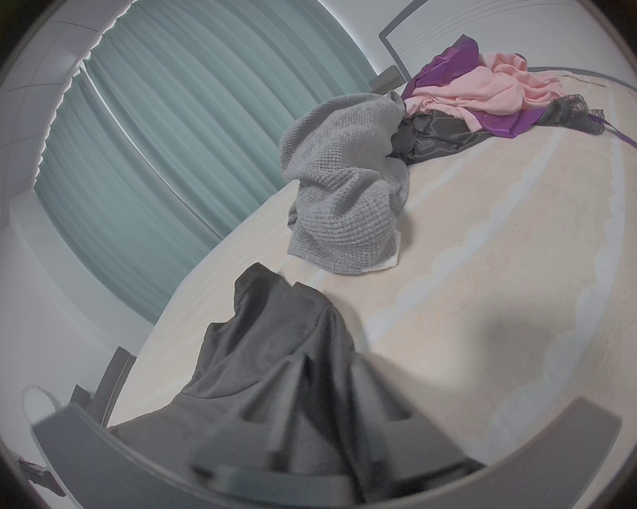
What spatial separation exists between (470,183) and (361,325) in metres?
0.15

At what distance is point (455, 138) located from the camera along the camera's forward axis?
0.17 meters

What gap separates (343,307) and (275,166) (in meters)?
1.33

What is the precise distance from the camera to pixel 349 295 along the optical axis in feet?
0.41

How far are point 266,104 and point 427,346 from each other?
1470 millimetres

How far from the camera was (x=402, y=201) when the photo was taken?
0.16 m

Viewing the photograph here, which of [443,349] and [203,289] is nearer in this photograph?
[443,349]

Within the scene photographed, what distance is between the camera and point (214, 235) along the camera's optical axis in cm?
140.3

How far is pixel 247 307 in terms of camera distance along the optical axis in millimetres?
164

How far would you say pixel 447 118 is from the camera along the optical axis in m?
0.17

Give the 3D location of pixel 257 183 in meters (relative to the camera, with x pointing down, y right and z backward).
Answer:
(-0.523, -0.447, -1.272)

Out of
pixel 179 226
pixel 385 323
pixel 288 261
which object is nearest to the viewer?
pixel 385 323

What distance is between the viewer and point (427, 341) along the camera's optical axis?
7.3 cm

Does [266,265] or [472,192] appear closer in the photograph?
[472,192]

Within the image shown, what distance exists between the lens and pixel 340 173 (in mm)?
112

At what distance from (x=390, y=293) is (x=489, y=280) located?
0.06 m

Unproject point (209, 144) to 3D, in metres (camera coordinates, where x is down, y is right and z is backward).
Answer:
(-0.780, -0.770, -1.068)

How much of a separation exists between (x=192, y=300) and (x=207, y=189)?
3.625 ft

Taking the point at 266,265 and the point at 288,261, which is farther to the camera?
the point at 266,265

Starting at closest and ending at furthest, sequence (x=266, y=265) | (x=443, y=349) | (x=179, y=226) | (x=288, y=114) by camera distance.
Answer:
(x=443, y=349)
(x=266, y=265)
(x=288, y=114)
(x=179, y=226)

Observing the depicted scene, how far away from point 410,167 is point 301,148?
0.14 metres

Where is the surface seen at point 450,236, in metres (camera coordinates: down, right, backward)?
(-0.012, 0.088, -0.106)

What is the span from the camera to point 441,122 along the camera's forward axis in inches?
7.10
